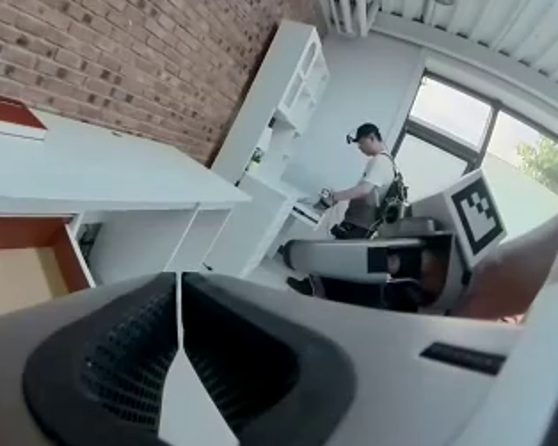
**Question:** Of the two, the drawer seen at 11,269 and the spot at 345,47, which one is farther back?
**Answer:** The spot at 345,47

**Question:** Compare the depth of the spot at 230,313 and the spot at 386,96; which is closer to the camera?
**Answer:** The spot at 230,313

**Question:** Is it more than 5.8 m from the camera to the spot at 347,164?
**Answer:** No

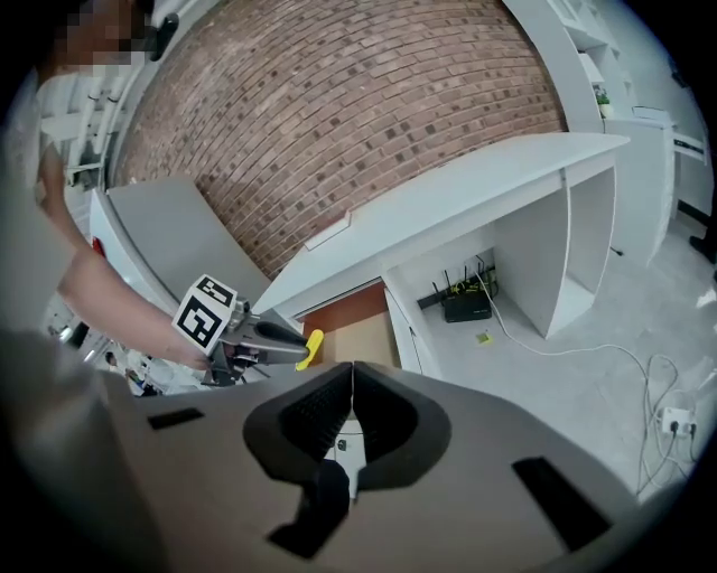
**Question:** Of the two, the drawer seen at 359,330 and the yellow handle seen at 312,348, which one is farther back?
**Answer:** The drawer

**Question:** Compare the depth of the spot at 457,321 and the spot at 424,382; which is closer to the camera?
**Answer:** The spot at 424,382

**Question:** Is it more than 1.3 m from the camera to the spot at 417,323?
**Answer:** No

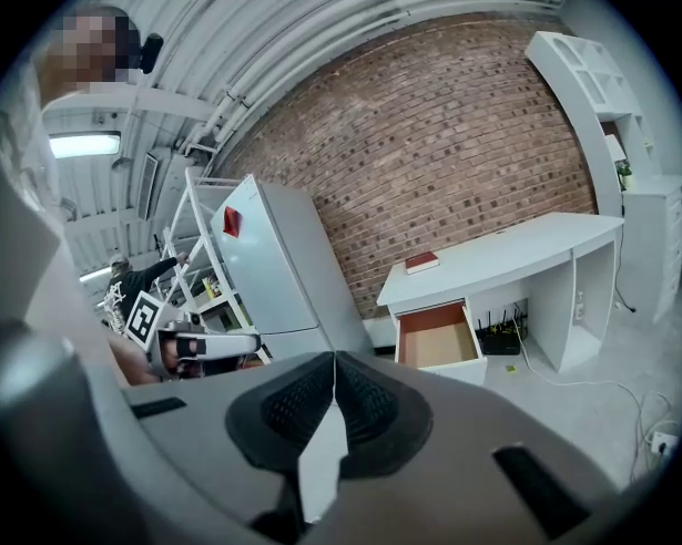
**Question:** Of the two, the spot at 337,317 and the spot at 235,219, which one is farther back?
**Answer:** The spot at 337,317

**Question:** Compare the depth of the spot at 237,158 and the drawer seen at 437,339; which is closer to the camera?
**Answer:** The drawer seen at 437,339

**Question:** Is it more than 2 m from the camera to the spot at 243,211?
**Answer:** No

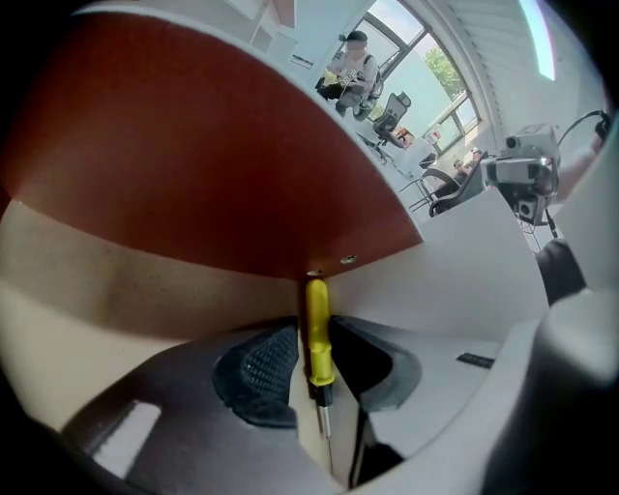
**Question:** Of the two, the screwdriver seen at 319,334 and the spot at 378,195, which one is farther back?
**Answer:** The screwdriver seen at 319,334

**Question:** Compare the depth of the spot at 424,160 and the spot at 262,344; which is closer to the camera?
**Answer:** The spot at 262,344

**Question:** Is it more than 1 m from the camera to the spot at 439,162?
**Answer:** Yes

